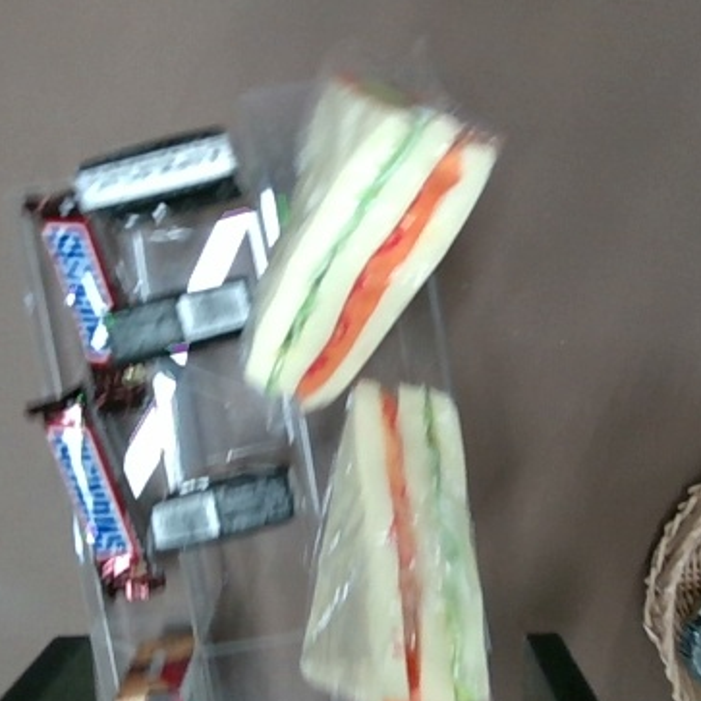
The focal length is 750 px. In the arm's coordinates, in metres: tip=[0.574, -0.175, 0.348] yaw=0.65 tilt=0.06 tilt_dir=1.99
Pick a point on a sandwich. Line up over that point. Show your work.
Sandwich: at (373, 242)
Spot straight below the gripper: (337, 475)
Gap right in the picture ≈ 0.017 m
Gap up in the picture ≈ 0.098 m
Picture right, in the arm's axes = (cos(yaw), sin(yaw)) = (cos(0.65), sin(0.65)) = (0.796, 0.605)
Picture up, in the arm's axes = (-sin(yaw), cos(yaw)) = (-0.605, 0.796)
Move = gap right · picture right + gap up · picture up = 0.017 · (0.796, 0.605) + 0.098 · (-0.605, 0.796) = (-0.046, 0.088) m
Goal = tip + move = (0.574, -0.175) + (-0.046, 0.088) = (0.528, -0.087) m
Distance to move = √((-0.046)² + 0.088²) = 0.099 m
Already lined up (within 0.02 m)? 0.099 ≥ 0.02, so no
